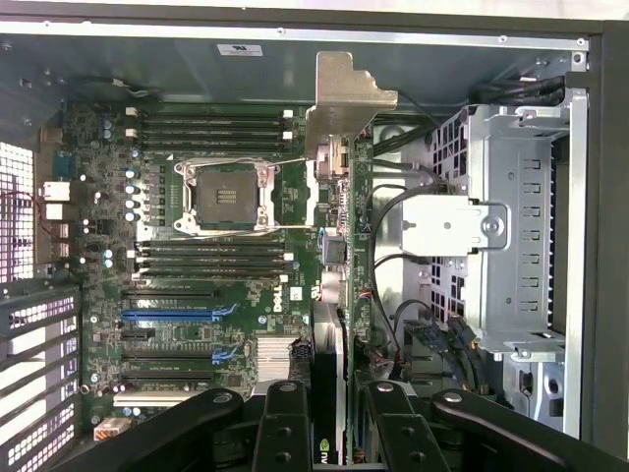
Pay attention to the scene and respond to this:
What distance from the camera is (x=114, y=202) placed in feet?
1.232

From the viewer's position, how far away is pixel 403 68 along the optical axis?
0.284m

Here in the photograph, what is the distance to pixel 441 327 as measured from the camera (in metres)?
0.364

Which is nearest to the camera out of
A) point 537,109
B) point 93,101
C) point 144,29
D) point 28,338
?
point 144,29

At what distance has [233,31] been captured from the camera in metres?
0.232

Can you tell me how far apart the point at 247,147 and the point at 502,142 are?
0.745ft

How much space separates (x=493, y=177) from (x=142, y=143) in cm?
32.0

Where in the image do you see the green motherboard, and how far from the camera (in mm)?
[236,294], 380 mm

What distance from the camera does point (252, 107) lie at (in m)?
0.377

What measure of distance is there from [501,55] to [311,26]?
13.1 centimetres

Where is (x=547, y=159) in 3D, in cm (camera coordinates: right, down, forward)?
(18.9, -6.5, 30.9)

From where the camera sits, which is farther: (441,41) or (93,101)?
(93,101)

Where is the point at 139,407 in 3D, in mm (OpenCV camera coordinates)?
(-170, 163, 374)

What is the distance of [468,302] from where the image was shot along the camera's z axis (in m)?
0.312

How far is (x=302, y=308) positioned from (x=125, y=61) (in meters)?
0.256

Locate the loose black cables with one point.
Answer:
[381,209]

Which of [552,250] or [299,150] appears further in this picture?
[299,150]

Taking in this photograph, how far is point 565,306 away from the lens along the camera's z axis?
1.001 feet

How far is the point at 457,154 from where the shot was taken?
1.095 ft
